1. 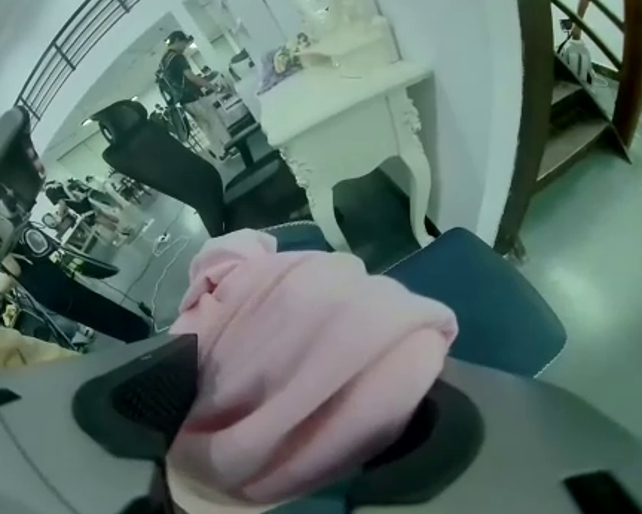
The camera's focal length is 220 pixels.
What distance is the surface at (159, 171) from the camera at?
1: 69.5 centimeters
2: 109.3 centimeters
1
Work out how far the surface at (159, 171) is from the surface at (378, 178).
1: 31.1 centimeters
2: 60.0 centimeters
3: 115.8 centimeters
3
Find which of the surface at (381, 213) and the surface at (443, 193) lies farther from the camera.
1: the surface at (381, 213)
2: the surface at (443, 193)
1
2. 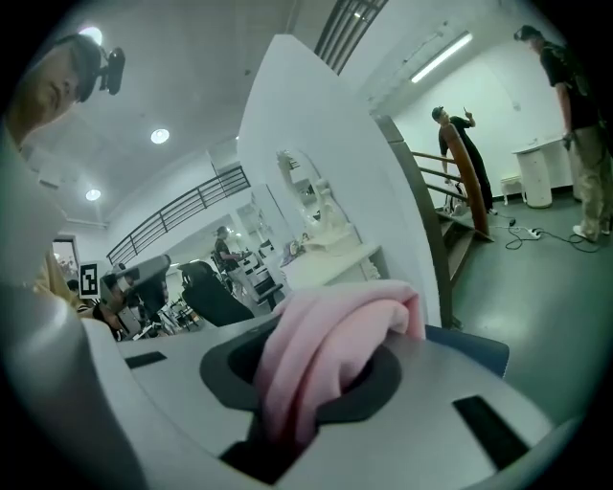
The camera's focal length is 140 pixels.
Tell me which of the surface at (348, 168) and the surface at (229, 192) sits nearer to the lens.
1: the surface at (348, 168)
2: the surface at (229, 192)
1
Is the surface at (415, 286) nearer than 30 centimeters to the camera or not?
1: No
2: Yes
1
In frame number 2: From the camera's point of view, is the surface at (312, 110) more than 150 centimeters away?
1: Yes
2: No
2
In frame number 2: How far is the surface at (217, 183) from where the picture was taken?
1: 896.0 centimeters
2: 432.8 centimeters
2
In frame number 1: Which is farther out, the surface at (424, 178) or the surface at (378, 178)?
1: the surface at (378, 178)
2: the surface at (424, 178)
1
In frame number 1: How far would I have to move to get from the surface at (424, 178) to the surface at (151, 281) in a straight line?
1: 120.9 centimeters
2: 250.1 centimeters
2
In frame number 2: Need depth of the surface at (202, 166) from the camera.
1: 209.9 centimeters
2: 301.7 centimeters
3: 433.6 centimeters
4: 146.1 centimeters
3
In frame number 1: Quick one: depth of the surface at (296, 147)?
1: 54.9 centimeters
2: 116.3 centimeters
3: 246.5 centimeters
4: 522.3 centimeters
1
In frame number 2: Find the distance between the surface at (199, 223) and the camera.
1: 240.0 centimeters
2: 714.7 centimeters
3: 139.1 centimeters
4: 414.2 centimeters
4
